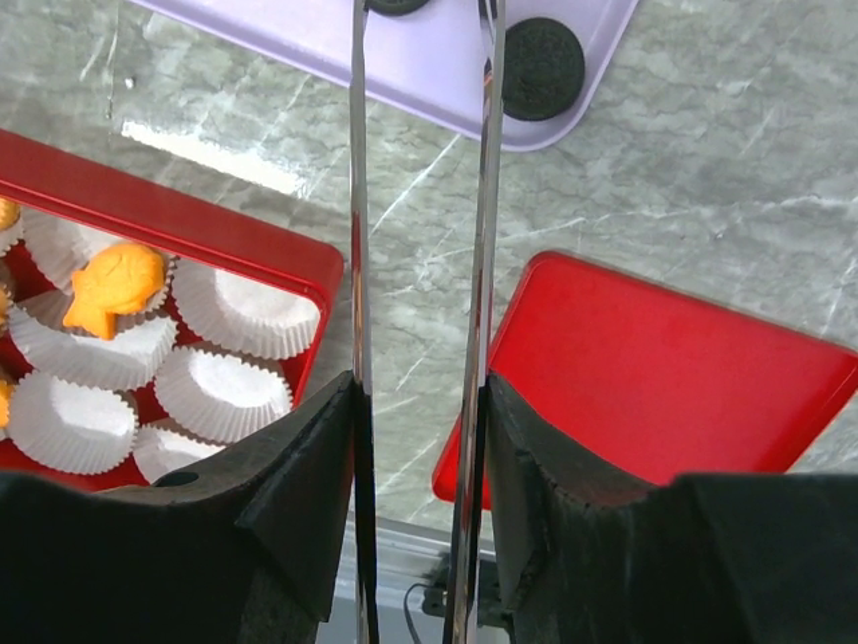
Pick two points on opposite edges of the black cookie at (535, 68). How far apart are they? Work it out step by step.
Actual size ~ 3.7 cm
Edge pixels: (505, 67), (583, 72)
Apparent size = sqrt((583 - 505)**2 + (72 - 67)**2) = 78 px
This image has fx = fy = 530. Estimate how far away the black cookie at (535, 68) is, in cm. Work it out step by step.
Distance from the camera = focal length * actual size / apparent size = 530 * 3.7 / 78 = 25.1 cm
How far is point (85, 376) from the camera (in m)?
0.306
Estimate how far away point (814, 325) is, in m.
0.340
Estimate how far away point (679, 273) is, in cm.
31.9
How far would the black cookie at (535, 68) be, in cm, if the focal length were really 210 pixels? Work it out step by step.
Distance from the camera = focal length * actual size / apparent size = 210 * 3.7 / 78 = 10.0 cm
